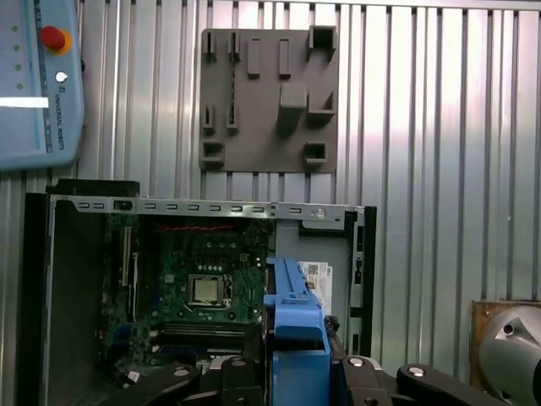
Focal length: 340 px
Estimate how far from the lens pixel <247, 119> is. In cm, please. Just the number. 50.5
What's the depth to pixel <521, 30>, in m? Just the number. 0.516
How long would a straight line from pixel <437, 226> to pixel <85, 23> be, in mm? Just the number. 627
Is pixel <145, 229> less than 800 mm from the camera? yes
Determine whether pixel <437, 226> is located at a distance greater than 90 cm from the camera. no
